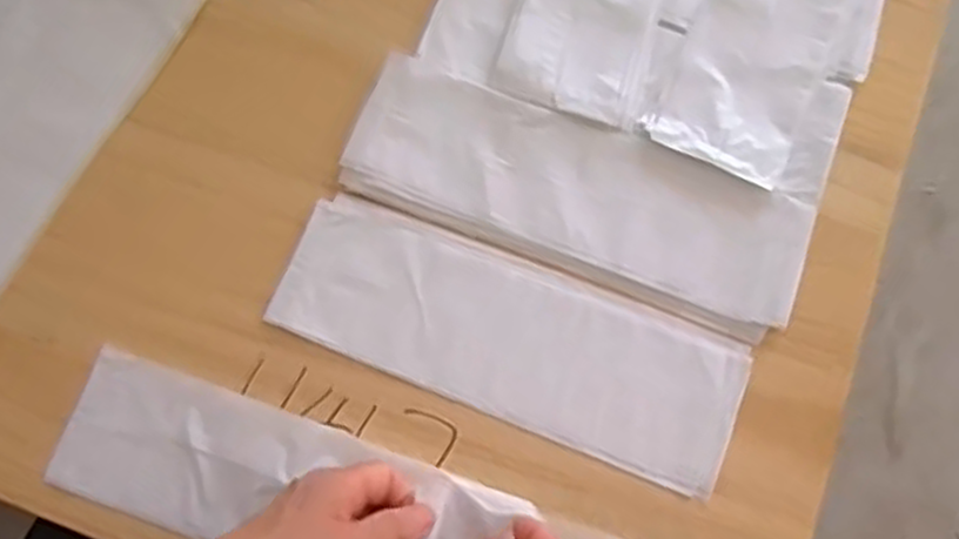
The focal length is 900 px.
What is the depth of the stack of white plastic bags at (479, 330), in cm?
49.0
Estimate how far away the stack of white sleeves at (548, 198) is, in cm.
52.1
